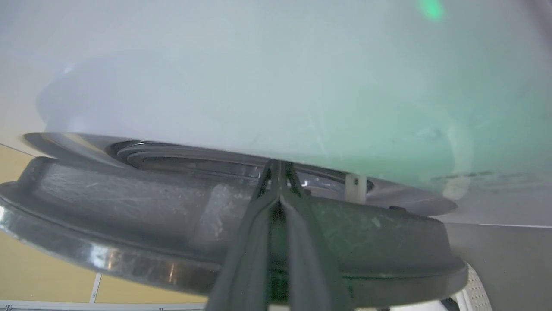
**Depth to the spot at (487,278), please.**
38.1 cm

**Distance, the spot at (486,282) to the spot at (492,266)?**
3.3 cm

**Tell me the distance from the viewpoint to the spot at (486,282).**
38.0 cm

